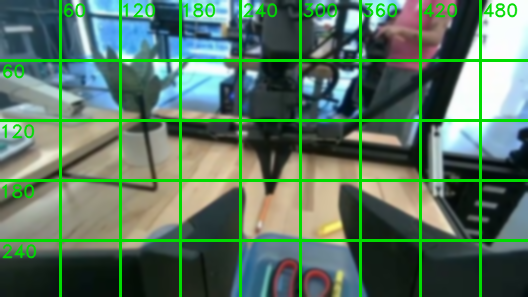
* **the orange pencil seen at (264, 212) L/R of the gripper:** left
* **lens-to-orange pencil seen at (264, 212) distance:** 45 cm
